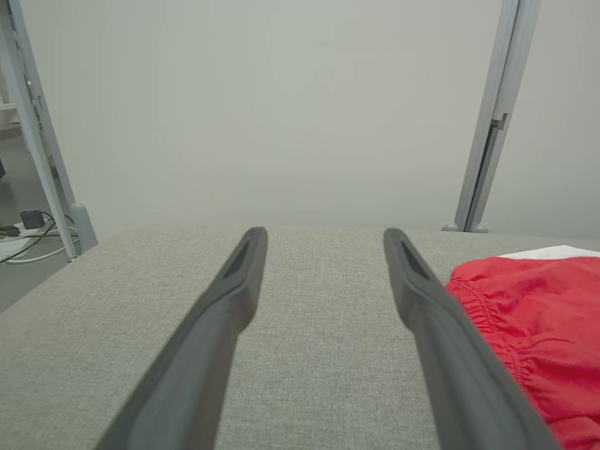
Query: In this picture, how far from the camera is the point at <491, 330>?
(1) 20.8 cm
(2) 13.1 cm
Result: 1
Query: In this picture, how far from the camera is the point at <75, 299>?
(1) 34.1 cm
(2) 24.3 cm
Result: 1
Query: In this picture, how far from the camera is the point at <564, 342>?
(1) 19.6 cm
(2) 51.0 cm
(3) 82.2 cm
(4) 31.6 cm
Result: 1
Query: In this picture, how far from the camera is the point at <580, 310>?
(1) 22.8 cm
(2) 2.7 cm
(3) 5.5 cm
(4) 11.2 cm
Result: 1
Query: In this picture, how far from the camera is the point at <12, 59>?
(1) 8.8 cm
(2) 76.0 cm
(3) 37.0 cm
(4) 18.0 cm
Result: 2
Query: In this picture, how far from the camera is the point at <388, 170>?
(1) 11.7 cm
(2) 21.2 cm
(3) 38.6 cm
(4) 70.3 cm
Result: 4
